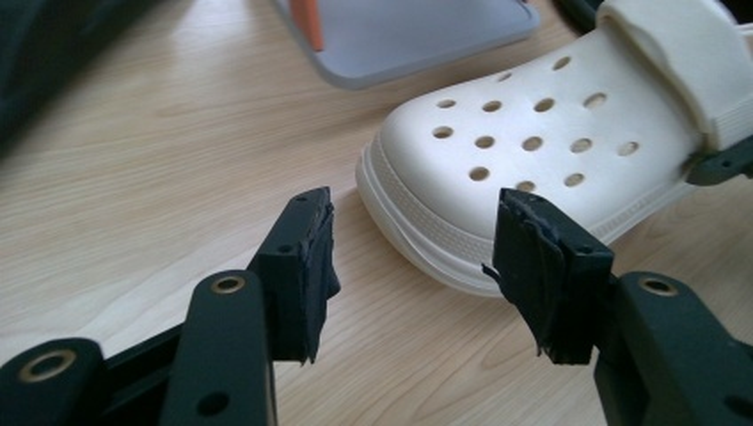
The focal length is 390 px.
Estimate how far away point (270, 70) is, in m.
0.27
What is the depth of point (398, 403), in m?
0.20
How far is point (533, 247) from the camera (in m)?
0.09
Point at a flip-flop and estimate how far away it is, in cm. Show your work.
Location: (581, 128)
Edge pixels: (532, 63), (619, 234)
Size in pixels = √((619 - 532)² + (234 - 63)²) = 192 px
True size ≈ 9.9 cm
Depth = focal length × true size / size in pixels = 390 × 9.9 / 192 = 20.1 cm
